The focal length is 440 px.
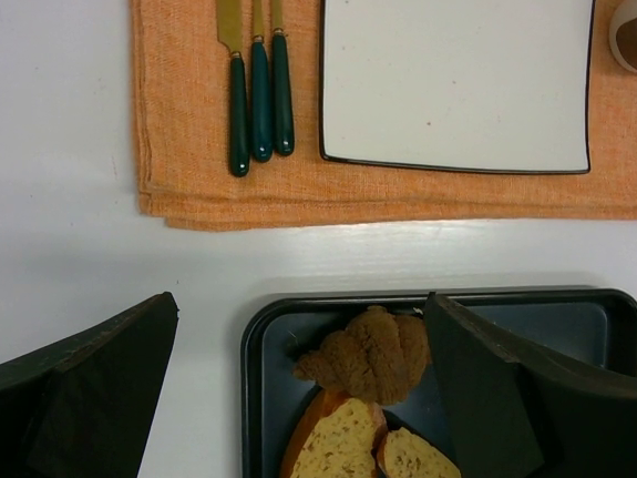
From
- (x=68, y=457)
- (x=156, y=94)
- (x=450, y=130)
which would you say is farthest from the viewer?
(x=450, y=130)

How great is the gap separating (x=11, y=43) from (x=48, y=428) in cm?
30.6

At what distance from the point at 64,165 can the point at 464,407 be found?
0.981 feet

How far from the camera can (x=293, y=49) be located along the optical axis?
31.0 centimetres

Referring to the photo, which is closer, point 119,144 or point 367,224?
point 119,144

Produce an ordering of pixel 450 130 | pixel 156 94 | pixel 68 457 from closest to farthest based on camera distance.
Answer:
pixel 68 457
pixel 156 94
pixel 450 130

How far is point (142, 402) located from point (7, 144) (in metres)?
0.26

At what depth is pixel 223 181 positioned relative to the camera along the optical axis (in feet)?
1.00

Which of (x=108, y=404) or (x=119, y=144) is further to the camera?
(x=119, y=144)

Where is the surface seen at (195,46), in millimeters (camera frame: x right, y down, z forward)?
(-84, -132, 298)

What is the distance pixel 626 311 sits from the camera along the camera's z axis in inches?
14.51

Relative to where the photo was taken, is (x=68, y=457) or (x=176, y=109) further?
(x=176, y=109)

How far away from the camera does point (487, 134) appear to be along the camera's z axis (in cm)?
33.3

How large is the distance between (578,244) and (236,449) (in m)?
0.34

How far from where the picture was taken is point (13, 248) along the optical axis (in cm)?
29.7

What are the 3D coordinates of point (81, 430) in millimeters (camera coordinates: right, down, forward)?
(-50, 40, 90)

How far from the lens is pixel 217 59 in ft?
0.99

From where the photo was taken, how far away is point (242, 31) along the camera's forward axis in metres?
0.30

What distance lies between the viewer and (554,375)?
76mm

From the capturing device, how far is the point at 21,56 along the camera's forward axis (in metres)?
0.29

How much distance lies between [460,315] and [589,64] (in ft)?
1.06

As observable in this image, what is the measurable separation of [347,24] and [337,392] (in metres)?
0.27

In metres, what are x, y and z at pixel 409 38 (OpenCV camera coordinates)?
(0.067, -0.147, 0.320)
